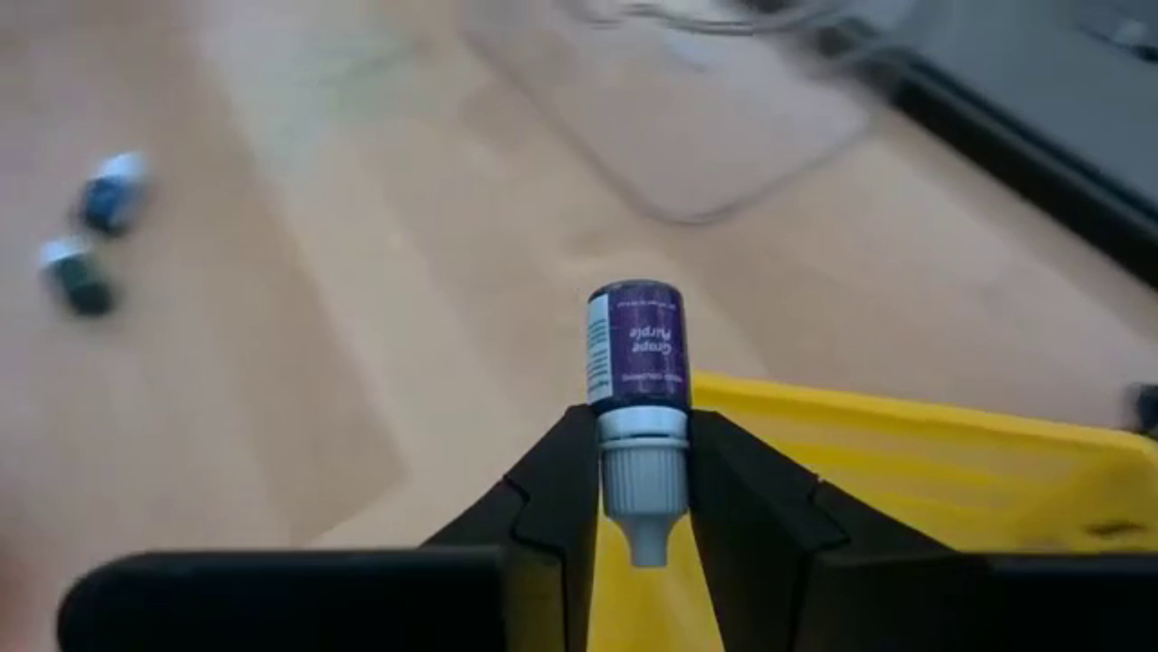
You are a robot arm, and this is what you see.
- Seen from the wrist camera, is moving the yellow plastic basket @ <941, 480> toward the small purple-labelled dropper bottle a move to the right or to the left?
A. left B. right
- A
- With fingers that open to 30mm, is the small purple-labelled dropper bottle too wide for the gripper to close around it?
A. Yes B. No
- B
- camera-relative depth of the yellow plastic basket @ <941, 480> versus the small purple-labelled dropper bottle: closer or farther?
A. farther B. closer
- A
